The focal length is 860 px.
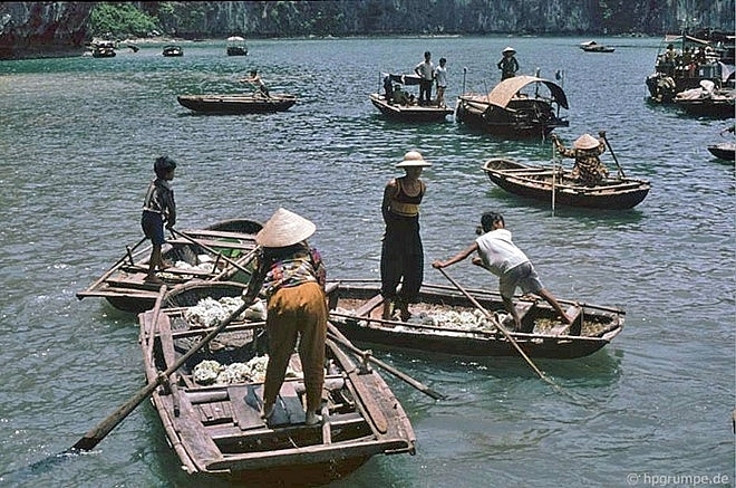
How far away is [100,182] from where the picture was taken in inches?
935

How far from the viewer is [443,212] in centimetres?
1991

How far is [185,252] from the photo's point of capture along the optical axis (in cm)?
1437

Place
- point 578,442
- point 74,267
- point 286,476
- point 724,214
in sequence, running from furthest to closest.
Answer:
point 724,214, point 74,267, point 578,442, point 286,476

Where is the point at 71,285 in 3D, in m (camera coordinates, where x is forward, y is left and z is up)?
(14.56, 4.99, -0.70)

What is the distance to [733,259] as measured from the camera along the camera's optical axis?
16.2 meters

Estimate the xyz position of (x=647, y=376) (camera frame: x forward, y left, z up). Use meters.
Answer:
(10.98, -3.55, -1.69)

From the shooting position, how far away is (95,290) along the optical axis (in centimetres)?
1238

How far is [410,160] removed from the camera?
10.6 m

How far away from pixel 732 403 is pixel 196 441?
6455 mm

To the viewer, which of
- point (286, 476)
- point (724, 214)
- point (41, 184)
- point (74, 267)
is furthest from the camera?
point (41, 184)

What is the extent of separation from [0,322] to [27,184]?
448 inches

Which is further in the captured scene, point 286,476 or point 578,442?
point 578,442

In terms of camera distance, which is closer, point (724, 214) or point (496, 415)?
point (496, 415)

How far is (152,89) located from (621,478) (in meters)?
48.5

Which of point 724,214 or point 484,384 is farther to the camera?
point 724,214

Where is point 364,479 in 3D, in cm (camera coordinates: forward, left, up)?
(845, 4, -230)

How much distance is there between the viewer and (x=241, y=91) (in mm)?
51594

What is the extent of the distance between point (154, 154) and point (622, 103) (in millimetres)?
26717

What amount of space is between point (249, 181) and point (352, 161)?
14.7 ft

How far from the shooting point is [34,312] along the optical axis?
13.3 metres

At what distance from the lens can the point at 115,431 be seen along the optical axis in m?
9.58

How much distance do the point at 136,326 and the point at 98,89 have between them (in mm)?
43265
